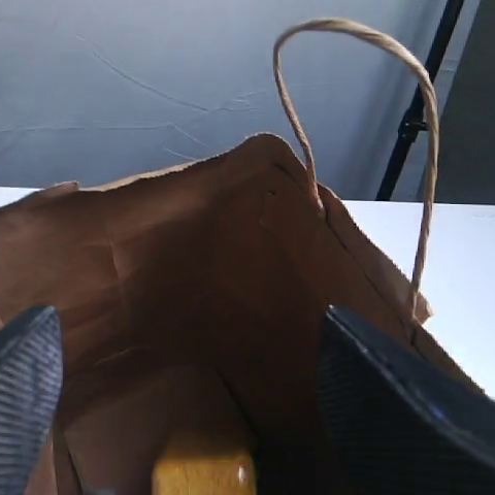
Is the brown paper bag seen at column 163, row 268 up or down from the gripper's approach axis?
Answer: Down
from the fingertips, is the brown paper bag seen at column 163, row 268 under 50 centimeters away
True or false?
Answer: True
